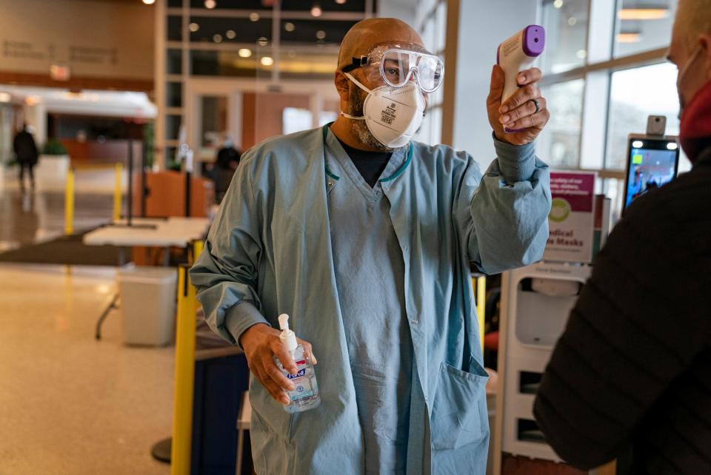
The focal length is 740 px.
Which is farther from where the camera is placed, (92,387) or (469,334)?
(92,387)

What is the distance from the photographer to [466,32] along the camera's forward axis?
3.94 metres

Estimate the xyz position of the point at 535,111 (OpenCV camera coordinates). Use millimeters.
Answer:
(313, -220, 1285)

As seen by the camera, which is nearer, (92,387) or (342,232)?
(342,232)

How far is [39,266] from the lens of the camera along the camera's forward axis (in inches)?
349

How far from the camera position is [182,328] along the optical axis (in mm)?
2951

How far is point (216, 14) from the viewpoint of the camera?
13.5m

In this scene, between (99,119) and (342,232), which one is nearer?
(342,232)

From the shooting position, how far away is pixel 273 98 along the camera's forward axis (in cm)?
1331

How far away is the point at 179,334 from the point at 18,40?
14108 mm

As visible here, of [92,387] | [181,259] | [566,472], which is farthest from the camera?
[181,259]

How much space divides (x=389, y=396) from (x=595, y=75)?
2789 mm

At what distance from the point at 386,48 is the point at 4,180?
27.3m

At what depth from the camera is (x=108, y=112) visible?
4088 cm

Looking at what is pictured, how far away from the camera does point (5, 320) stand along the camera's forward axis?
20.5 feet

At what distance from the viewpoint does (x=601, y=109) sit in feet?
12.6

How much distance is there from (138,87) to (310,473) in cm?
1514

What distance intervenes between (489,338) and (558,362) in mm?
2683

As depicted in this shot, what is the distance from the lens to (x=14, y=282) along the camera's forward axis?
790 centimetres

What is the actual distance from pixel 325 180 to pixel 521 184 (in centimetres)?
45

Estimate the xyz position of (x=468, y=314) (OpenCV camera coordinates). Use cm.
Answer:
(25, 17, 165)

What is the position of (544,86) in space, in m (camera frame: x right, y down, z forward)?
(1.16, -0.93, 4.51)

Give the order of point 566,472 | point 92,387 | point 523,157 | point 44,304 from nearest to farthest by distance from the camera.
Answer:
point 523,157 → point 566,472 → point 92,387 → point 44,304
